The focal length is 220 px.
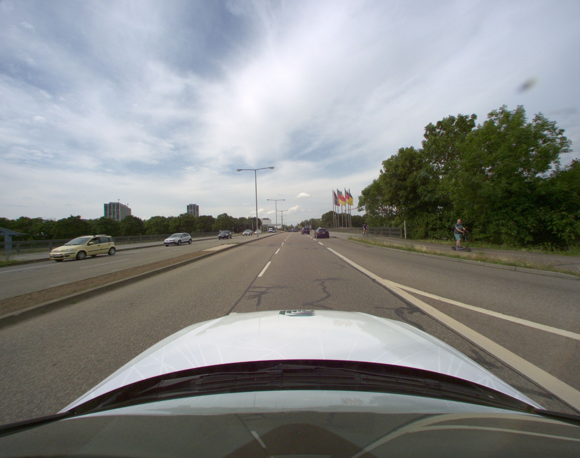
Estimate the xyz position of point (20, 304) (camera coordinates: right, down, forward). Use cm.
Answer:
(-524, 146, 415)

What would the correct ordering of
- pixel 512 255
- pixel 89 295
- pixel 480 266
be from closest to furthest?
pixel 89 295 → pixel 480 266 → pixel 512 255

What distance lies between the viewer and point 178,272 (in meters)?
7.64

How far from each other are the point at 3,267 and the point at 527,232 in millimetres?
29848

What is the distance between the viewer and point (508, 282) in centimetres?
591

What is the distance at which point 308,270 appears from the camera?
25.4 ft

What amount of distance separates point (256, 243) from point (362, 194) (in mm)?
13392

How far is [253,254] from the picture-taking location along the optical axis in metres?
12.4

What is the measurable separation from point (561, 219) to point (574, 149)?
336 cm

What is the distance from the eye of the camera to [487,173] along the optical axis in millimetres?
14942

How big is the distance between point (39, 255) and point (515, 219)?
3334cm

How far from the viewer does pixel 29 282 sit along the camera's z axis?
713cm

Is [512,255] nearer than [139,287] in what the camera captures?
No

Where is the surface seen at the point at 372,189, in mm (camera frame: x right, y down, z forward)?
(8817, -4224, 24413)

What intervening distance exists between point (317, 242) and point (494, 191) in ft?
45.0

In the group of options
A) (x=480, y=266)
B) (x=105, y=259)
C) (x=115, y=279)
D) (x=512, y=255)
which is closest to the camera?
(x=115, y=279)

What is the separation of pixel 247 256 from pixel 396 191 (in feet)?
55.1

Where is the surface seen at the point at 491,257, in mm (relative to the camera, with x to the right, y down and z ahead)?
(8571, 1298, 9430)

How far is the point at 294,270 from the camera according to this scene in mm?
7753

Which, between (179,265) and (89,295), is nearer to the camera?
(89,295)

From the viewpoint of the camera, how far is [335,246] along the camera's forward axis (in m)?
17.4

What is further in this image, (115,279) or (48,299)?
(115,279)

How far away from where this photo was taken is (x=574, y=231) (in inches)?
433
